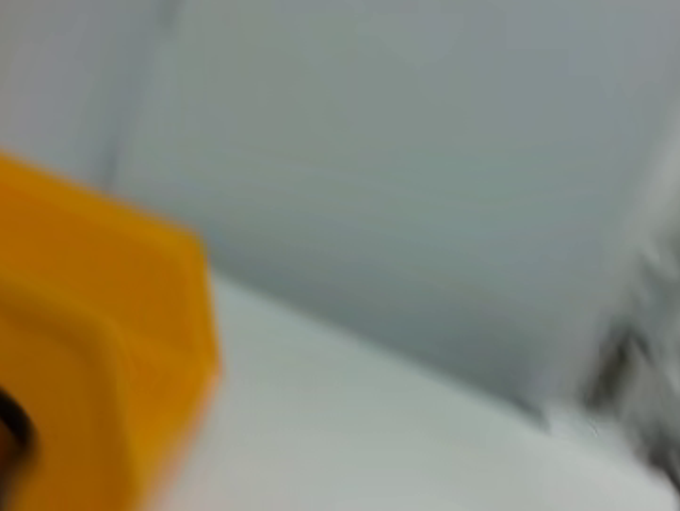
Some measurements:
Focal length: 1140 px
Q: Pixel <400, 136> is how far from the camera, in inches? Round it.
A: 34 inches.
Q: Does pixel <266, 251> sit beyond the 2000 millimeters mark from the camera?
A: Nope.
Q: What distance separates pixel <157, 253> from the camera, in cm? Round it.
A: 53 centimeters.
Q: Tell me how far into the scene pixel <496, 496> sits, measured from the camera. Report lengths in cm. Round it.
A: 69 centimeters.
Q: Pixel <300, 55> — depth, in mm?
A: 854 millimeters.
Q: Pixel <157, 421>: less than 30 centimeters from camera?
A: Nope.
